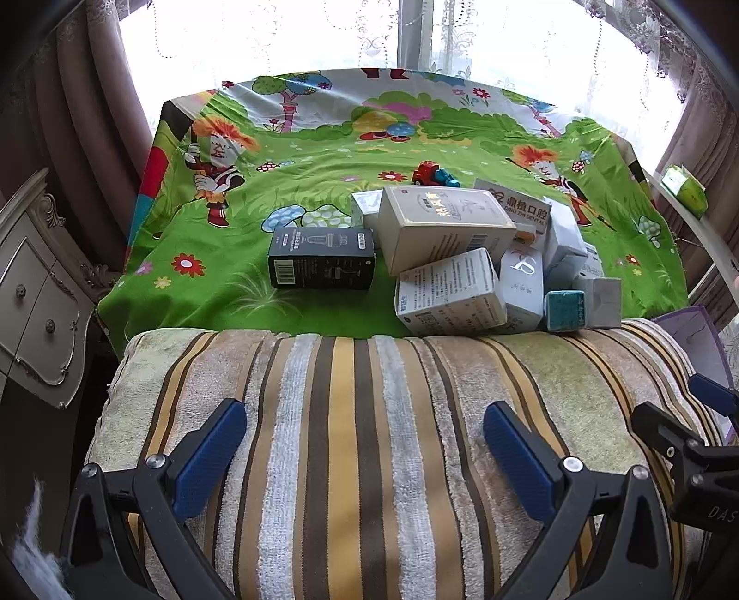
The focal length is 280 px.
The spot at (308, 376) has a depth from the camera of five inches.
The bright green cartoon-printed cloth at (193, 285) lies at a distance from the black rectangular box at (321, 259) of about five inches.
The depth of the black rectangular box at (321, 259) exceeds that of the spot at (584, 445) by five inches.
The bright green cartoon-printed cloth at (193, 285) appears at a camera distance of nine inches.
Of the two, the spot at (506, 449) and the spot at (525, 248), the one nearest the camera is the spot at (506, 449).
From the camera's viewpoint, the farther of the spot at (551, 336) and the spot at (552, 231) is the spot at (552, 231).
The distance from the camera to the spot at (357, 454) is four inches.
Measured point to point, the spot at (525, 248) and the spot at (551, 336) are four inches apart.
